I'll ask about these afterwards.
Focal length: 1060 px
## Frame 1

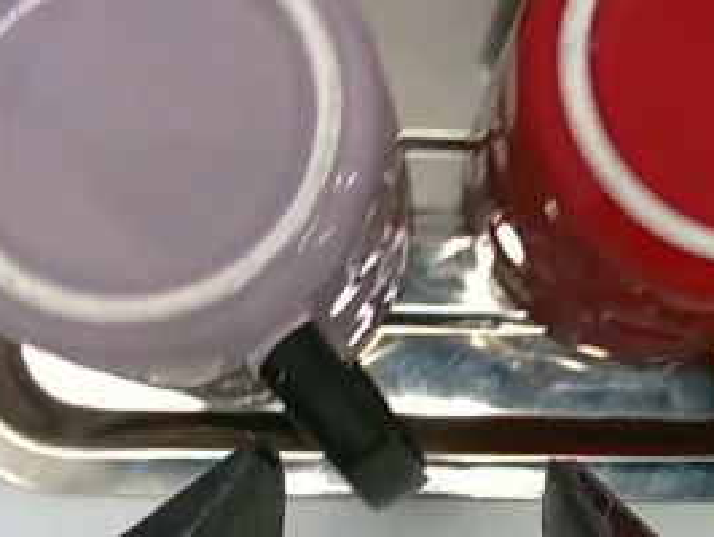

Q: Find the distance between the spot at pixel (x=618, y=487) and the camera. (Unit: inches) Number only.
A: 9.7
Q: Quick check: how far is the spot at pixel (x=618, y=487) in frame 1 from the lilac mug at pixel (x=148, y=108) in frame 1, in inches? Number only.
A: 5.7
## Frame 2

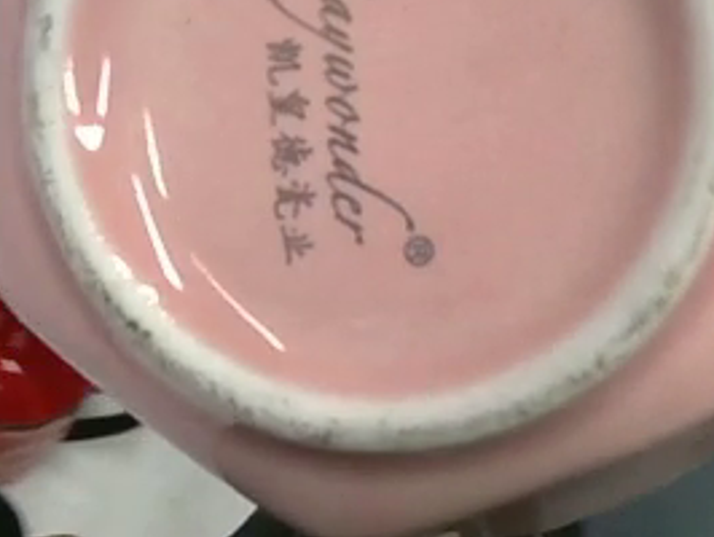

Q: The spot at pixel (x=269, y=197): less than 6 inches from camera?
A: yes
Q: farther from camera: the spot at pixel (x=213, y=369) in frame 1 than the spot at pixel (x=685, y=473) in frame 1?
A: no
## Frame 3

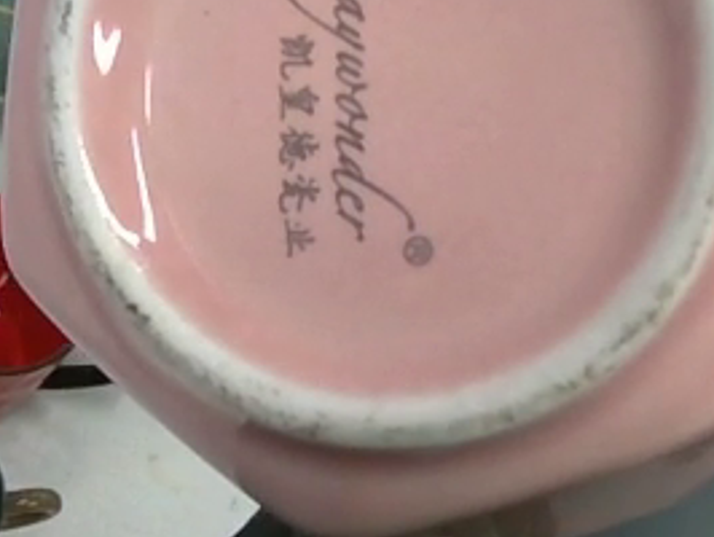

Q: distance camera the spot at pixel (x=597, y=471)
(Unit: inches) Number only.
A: 3.1
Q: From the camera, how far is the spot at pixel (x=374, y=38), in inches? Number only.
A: 3.3
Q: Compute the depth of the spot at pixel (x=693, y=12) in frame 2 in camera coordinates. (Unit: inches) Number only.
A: 3.0
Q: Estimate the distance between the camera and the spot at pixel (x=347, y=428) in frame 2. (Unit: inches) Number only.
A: 3.1
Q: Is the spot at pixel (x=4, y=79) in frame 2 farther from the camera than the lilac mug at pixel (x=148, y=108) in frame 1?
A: no
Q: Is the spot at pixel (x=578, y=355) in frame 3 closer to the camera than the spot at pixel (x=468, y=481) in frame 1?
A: yes
